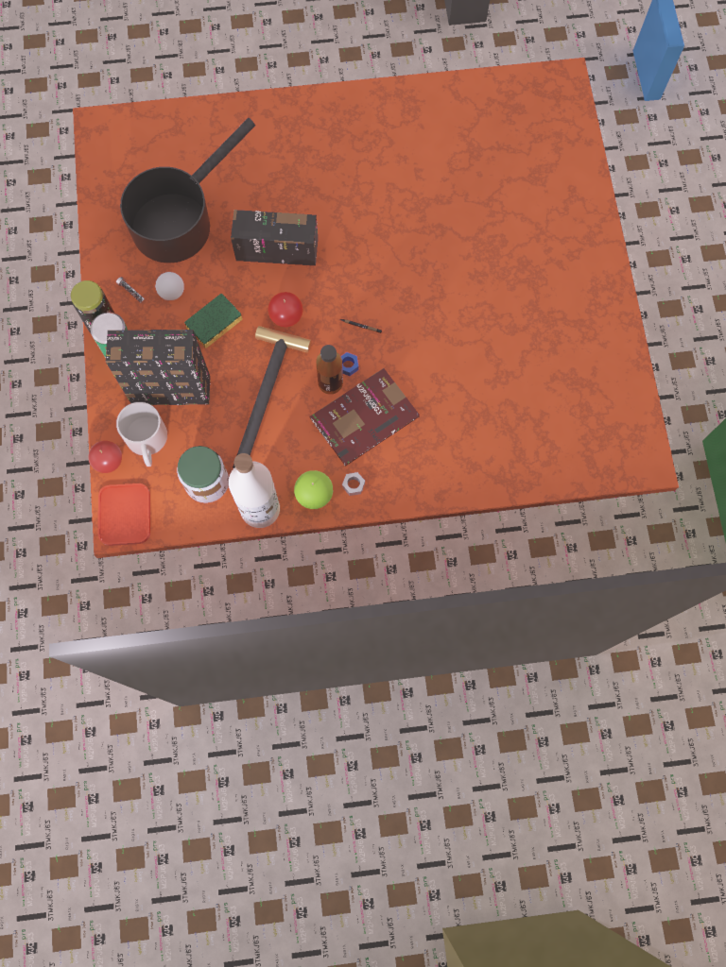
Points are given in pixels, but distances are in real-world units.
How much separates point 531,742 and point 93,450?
1.478m

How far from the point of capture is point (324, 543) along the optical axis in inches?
112.58

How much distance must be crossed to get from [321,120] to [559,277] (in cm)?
62.4

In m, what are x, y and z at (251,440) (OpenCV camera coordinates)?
(-0.216, -0.084, 1.942)

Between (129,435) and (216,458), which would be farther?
(129,435)

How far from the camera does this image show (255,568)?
2837mm

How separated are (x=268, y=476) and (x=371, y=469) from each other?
27.7cm

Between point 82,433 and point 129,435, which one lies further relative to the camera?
point 82,433

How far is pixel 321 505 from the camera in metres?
1.888

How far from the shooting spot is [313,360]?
201.4 centimetres

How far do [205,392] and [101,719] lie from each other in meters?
1.205

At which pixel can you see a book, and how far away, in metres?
(364, 416), 1.970 metres

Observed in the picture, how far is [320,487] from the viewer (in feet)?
6.137

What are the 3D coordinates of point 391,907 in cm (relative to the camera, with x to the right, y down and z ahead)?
(7.5, 110.1, 258.9)

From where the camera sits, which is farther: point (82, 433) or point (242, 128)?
point (82, 433)

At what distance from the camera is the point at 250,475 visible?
1668 millimetres

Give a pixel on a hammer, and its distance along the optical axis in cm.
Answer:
[269, 380], 197.5 cm

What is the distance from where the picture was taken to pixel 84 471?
291.6 centimetres

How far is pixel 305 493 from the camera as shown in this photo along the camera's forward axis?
1.870 metres
